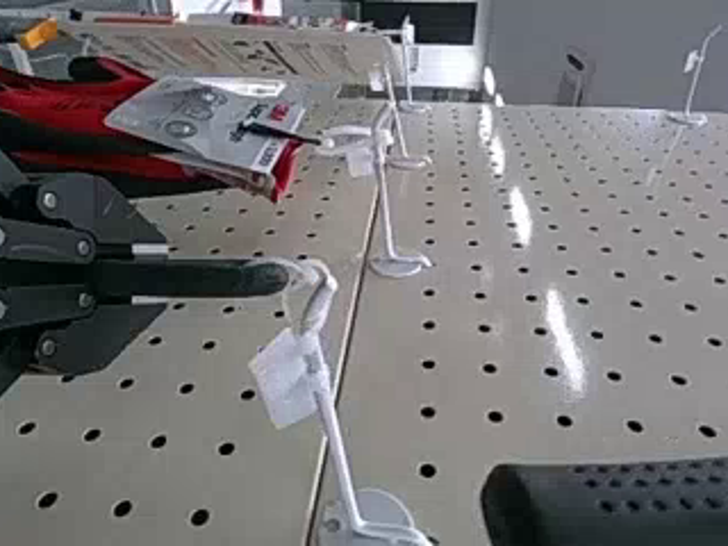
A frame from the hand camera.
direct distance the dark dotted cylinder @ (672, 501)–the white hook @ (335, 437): 0.091 m
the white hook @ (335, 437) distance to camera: 0.148 m
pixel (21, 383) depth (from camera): 0.229 m
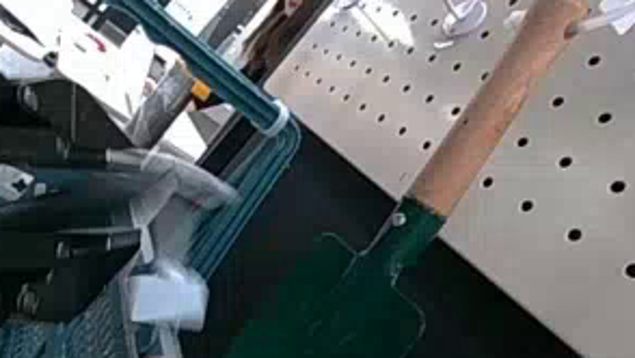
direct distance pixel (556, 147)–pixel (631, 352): 0.108 m
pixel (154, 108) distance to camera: 0.448 m
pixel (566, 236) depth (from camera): 0.213 m
